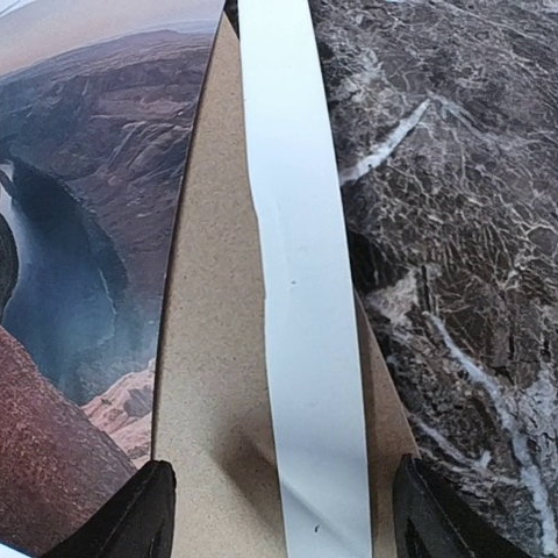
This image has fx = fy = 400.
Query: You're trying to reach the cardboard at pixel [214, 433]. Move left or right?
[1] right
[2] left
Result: 2
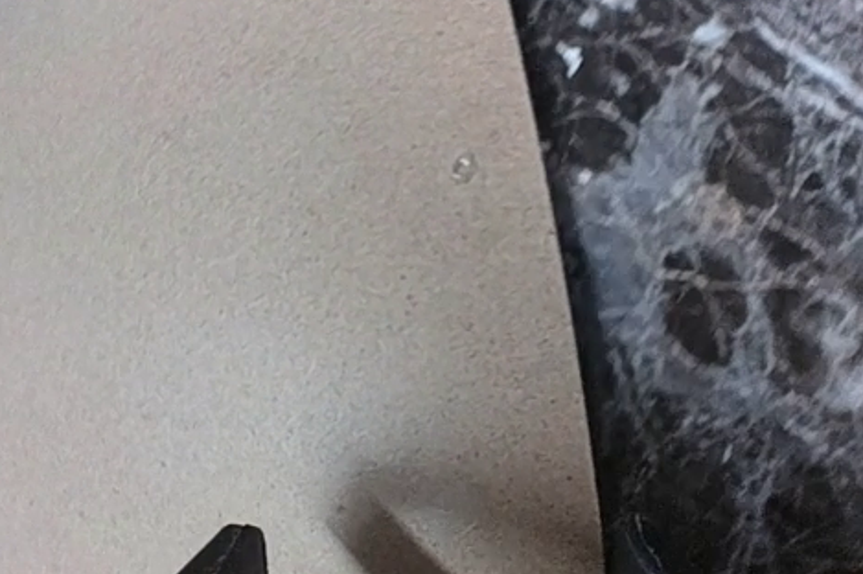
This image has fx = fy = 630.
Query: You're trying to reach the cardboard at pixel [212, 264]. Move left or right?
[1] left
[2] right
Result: 1
